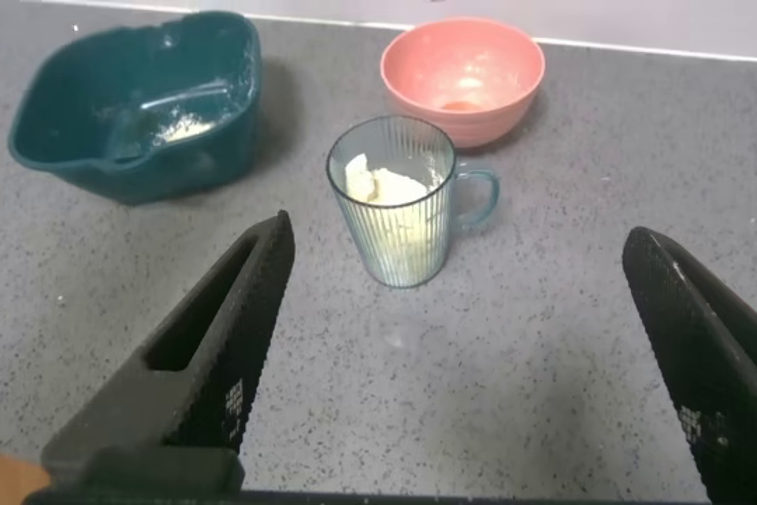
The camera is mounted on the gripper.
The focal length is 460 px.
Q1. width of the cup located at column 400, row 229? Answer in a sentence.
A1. Measured across, the cup located at column 400, row 229 comes to 4 in.

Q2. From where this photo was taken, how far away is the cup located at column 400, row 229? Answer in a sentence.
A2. The range from the camera to the cup located at column 400, row 229 is 12 in.

